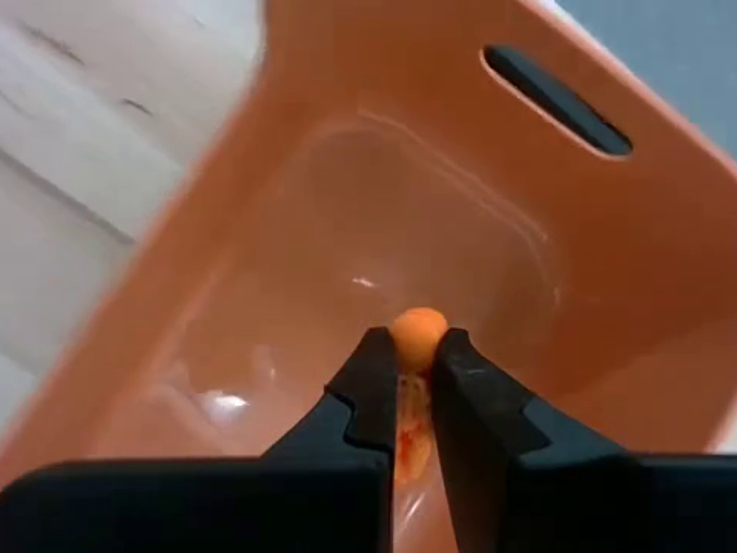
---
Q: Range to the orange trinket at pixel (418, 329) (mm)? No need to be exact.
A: 100 mm.
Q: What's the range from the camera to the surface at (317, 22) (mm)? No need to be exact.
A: 121 mm.
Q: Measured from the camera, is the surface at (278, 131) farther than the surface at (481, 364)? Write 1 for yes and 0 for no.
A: 1
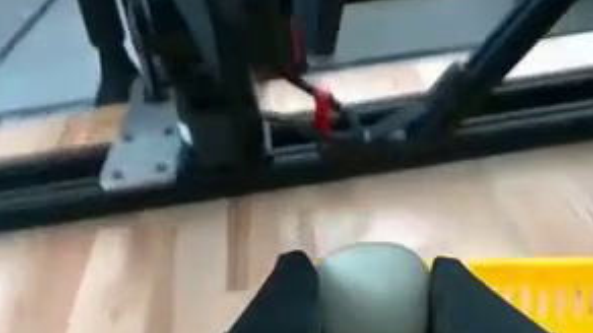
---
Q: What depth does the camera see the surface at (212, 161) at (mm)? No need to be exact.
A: 440 mm.
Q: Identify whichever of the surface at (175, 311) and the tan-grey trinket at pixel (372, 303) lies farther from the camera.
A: The surface at (175, 311).
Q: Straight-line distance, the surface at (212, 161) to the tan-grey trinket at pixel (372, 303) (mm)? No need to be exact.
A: 358 mm.
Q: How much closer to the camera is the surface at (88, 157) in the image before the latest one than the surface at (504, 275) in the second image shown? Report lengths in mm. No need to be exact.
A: 101 mm.
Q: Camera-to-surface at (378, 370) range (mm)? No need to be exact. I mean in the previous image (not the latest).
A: 83 mm.
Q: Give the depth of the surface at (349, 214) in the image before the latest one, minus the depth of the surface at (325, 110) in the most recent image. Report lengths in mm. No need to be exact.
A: -280 mm.
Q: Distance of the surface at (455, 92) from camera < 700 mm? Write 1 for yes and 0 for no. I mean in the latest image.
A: 1
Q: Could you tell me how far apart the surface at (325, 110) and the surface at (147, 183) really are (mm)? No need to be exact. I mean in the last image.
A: 131 mm.
